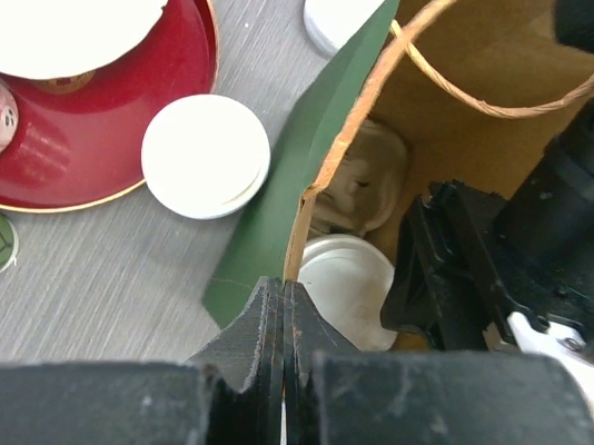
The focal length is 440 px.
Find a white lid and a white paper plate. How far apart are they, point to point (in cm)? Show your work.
White lid: at (205, 145), depth ≈ 30.3 cm
White paper plate: at (29, 20), depth ≈ 38.4 cm
Difference across the image ≈ 21.5 cm
Depth difference = 38.4 − 30.3 = 8.1 cm
Distance = √(difference across the image² + depth difference²) = √(21.5² + 8.1²) = 23.0 cm
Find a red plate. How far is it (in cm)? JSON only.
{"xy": [71, 158], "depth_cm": 40.3}
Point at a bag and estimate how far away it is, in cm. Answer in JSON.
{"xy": [479, 20], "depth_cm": 23.7}
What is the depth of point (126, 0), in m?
0.391
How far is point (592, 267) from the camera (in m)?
0.142
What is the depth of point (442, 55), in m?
0.273
